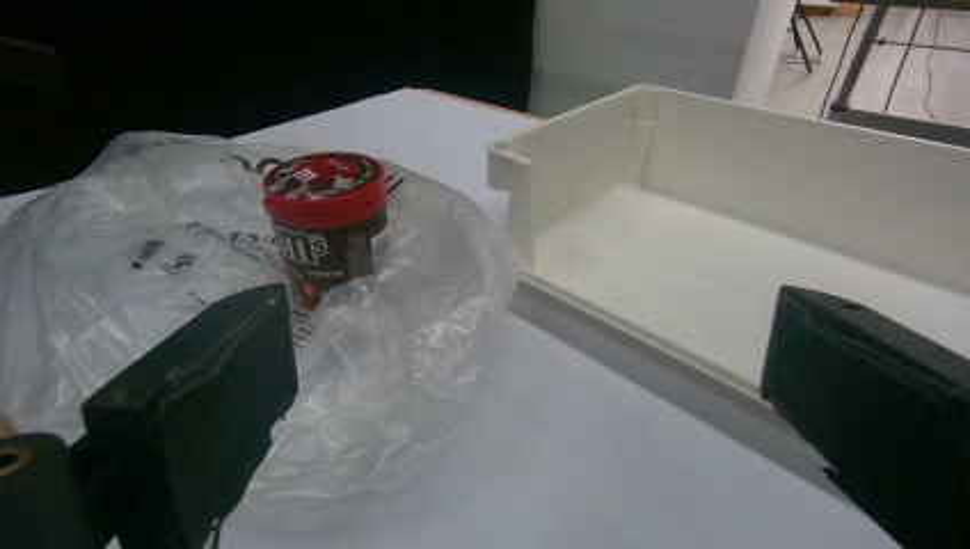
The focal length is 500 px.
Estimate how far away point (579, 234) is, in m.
0.358
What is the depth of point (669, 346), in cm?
23.2
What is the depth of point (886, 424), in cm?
6.6
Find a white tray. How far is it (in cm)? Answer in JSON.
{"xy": [696, 200], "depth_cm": 39.6}
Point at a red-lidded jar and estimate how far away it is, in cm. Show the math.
Location: (326, 202)
Edges: (276, 242), (385, 206)
Size in the image = √((385 - 276)² + (242 - 206)²) = 115 px
Real size ≈ 6.1 cm
Distance from the camera = focal length × real size / size in the image = 500 × 6.1 / 115 = 26.5 cm
